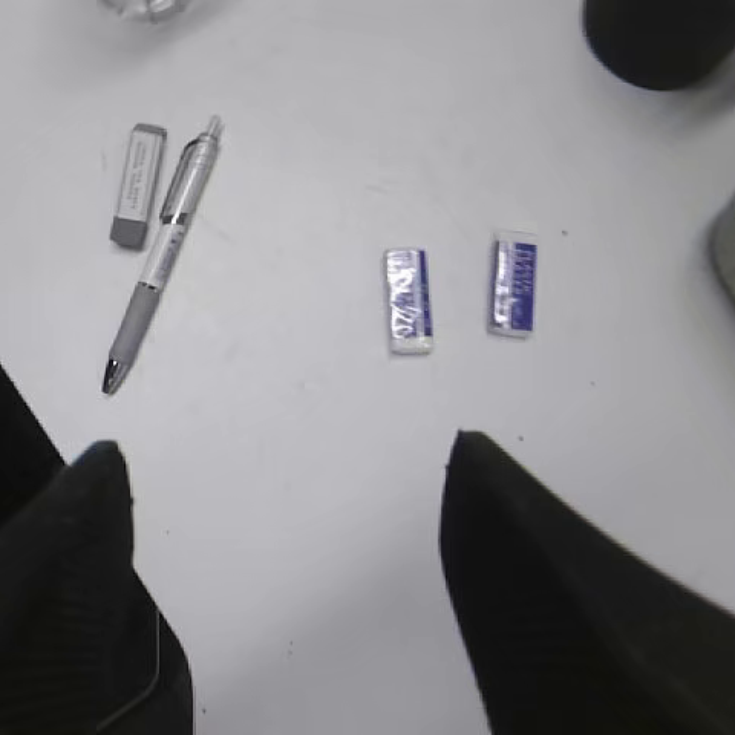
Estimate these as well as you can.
Is the pen at (x=198, y=156) right of the gripper or left of it?
left
Should the TCP slide left or right to align with the bottle at (x=657, y=45)?
right
gripper pushed 60 centimeters where it points... still short of the bottle at (x=657, y=45)?
no
Up or down, going by the wrist camera, to point the end effector at the bottle at (x=657, y=45)?
up
